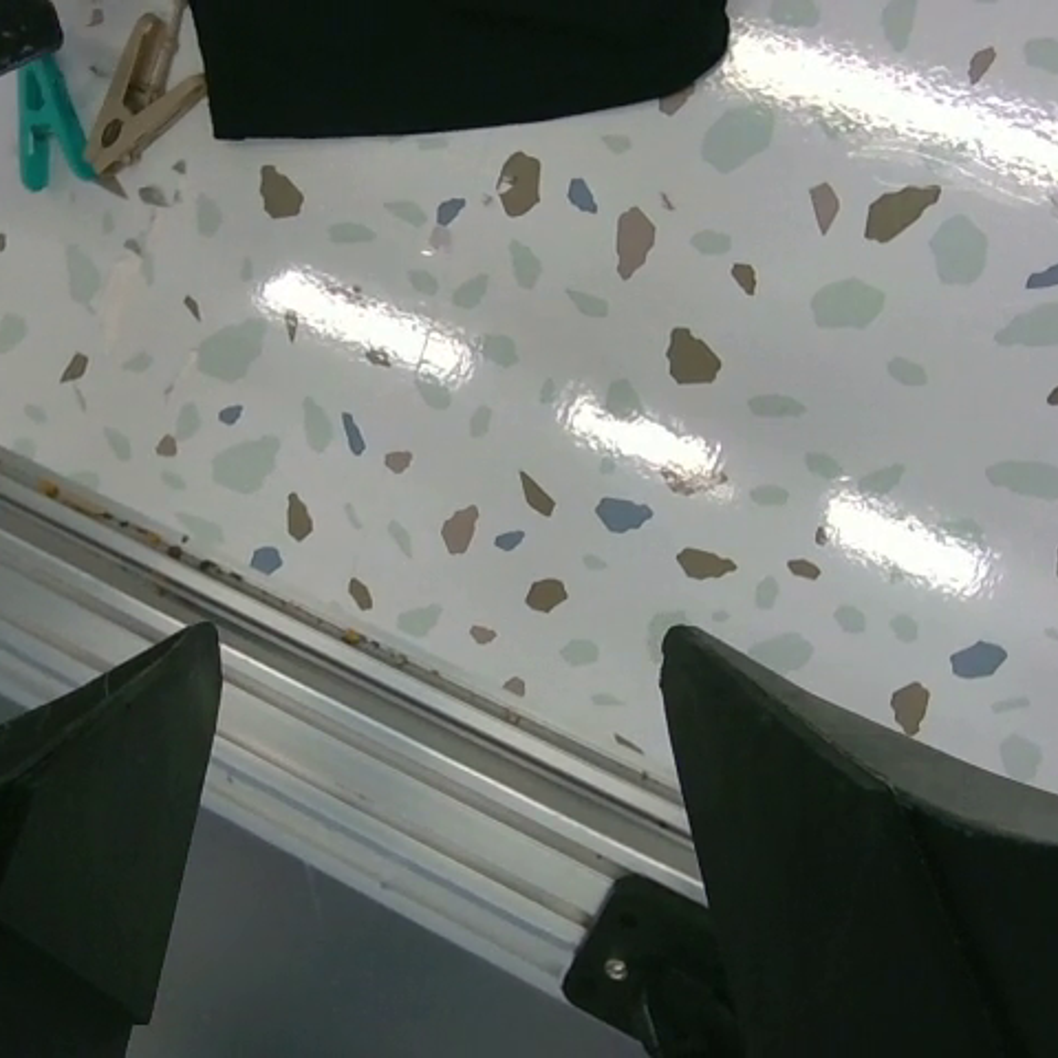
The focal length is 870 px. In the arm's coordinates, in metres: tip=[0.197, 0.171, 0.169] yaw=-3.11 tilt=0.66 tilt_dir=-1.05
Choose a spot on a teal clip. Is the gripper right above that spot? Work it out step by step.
Teal clip: pixel (45, 104)
Spot straight below the gripper: (606, 461)
Offset right in the picture ≈ -0.208 m
Offset up in the picture ≈ 0.120 m
Picture right, in the arm's axes = (cos(yaw), sin(yaw)) = (cos(-3.11), sin(-3.11)) = (-1.000, -0.032)
Picture up, in the arm's axes = (-sin(yaw), cos(yaw)) = (0.032, -1.000)
Move = offset right × picture right + offset up × picture up = -0.208 × (-1.000, -0.032) + 0.120 × (0.032, -1.000) = (0.212, -0.113) m
Target = tip + move = (0.197, 0.171) + (0.212, -0.113) = (0.409, 0.058) m
Length of the move = √(0.212² + (-0.113)²) = 0.240 m
Lined up (within 0.02 m)? 0.240 ≥ 0.02, so no
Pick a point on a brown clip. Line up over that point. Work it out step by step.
Brown clip: pixel (144, 109)
Spot straight below the gripper: (606, 461)
Offset right in the picture ≈ -0.163 m
Offset up in the picture ≈ 0.116 m
Picture right, in the arm's axes = (cos(yaw), sin(yaw)) = (cos(-3.11), sin(-3.11)) = (-1.000, -0.032)
Picture up, in the arm's axes = (-sin(yaw), cos(yaw)) = (0.032, -1.000)
Move = offset right × picture right + offset up × picture up = -0.163 × (-1.000, -0.032) + 0.116 × (0.032, -1.000) = (0.167, -0.111) m
Target = tip + move = (0.197, 0.171) + (0.167, -0.111) = (0.364, 0.060) m
Length of the move = √(0.167² + (-0.111)²) = 0.201 m
Lined up before the move (within 0.02 m)? 0.201 ≥ 0.02, so no
